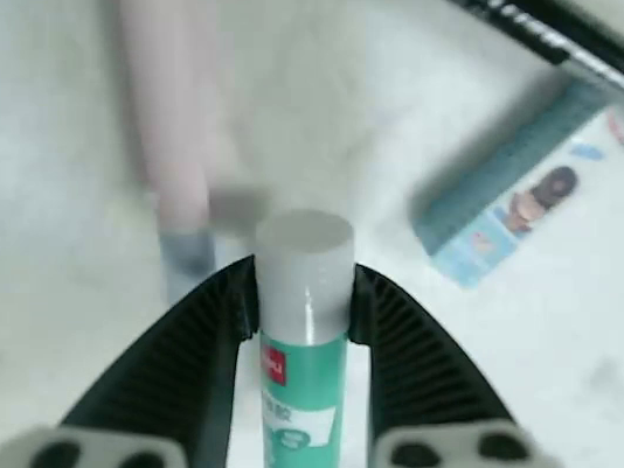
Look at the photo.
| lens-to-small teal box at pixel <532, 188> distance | 13.5 centimeters |
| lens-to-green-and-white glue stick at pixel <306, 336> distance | 12.4 centimeters |
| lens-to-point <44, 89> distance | 12.0 centimeters |
